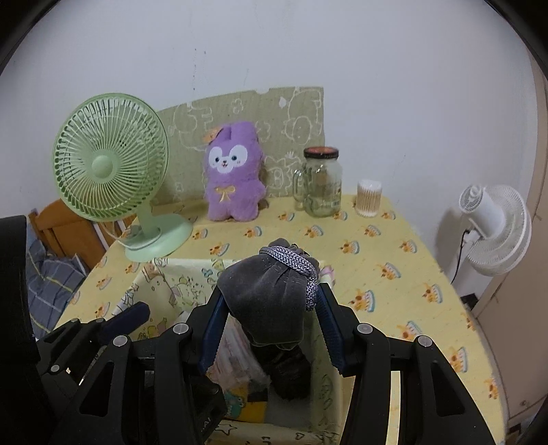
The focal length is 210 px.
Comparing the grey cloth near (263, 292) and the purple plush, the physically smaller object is the grey cloth.
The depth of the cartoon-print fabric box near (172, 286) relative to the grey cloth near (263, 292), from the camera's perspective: farther.
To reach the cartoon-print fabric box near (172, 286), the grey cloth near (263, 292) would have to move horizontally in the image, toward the left.
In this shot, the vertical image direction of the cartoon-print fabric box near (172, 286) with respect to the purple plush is down.
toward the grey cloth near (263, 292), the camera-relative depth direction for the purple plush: closer
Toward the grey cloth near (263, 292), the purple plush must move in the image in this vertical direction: down.
